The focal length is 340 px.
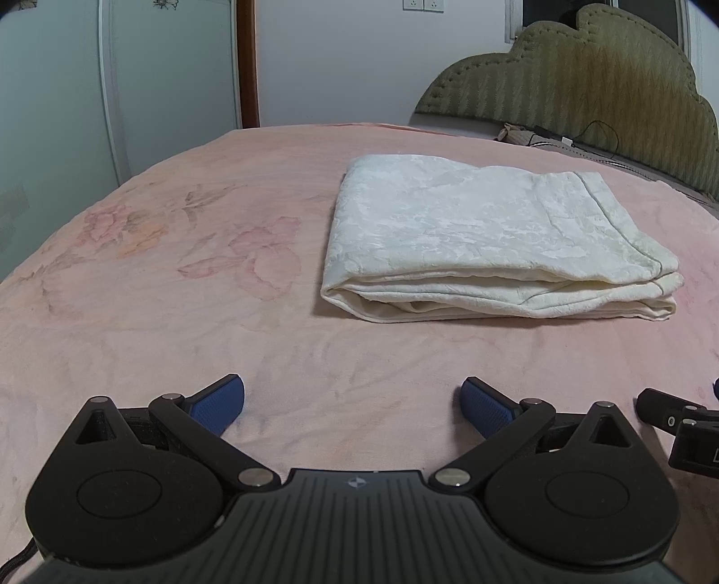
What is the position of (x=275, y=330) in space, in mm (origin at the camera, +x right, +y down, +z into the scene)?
(-46, 14, 193)

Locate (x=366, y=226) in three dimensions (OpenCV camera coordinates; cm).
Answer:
(0.7, -5.4, 22.5)

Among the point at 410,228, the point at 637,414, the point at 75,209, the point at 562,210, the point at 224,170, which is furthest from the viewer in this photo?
the point at 75,209

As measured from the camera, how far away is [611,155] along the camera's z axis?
111.1 cm

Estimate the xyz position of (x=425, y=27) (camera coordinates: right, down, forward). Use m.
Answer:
(0.287, -1.129, 1.004)

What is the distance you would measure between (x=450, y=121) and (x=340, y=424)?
1436 millimetres

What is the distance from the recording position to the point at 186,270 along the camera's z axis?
0.230m

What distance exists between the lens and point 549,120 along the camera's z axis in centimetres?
110.9

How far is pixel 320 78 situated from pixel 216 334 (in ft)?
4.664

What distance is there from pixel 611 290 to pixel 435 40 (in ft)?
4.474

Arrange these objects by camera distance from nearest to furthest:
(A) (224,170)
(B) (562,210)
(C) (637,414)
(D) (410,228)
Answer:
(C) (637,414)
(D) (410,228)
(B) (562,210)
(A) (224,170)

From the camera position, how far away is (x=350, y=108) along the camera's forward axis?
1281 millimetres

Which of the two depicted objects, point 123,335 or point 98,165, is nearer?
point 123,335

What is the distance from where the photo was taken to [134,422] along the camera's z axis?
3.33 inches

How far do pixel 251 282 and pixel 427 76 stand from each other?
4.433ft

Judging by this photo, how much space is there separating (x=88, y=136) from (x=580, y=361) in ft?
3.003

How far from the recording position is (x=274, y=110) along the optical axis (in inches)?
51.93

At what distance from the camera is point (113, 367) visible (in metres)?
0.154

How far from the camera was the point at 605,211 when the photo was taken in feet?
0.918

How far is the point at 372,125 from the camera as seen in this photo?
66.4 cm

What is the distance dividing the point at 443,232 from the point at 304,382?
0.131m

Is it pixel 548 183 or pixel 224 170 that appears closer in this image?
pixel 548 183
